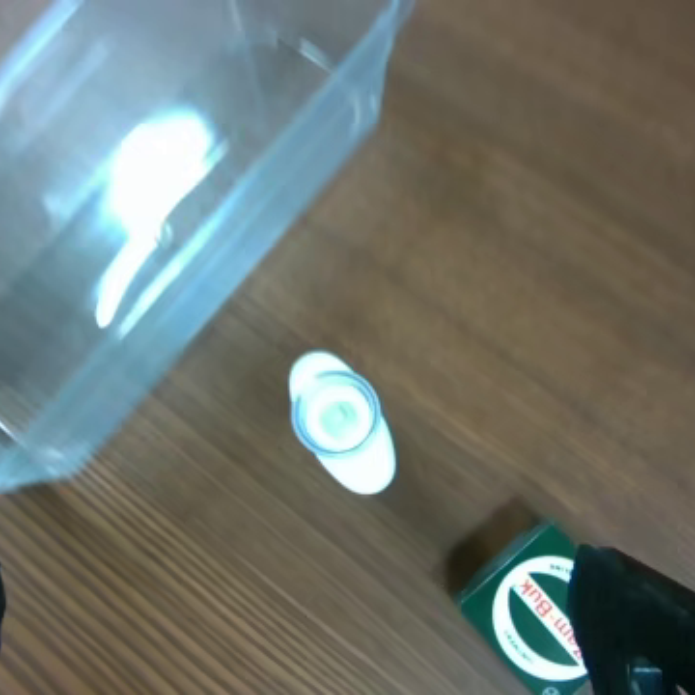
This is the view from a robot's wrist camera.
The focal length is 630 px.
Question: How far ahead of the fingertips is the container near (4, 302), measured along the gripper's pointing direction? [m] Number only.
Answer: 0.283

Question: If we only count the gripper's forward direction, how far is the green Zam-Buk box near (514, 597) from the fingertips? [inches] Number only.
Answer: 5.9

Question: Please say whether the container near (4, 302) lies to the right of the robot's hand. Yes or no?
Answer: No

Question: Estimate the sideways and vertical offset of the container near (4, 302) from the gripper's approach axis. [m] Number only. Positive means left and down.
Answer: 0.182, 0.062

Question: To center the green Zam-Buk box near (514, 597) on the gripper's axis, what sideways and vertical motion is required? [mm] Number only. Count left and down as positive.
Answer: -101, 163

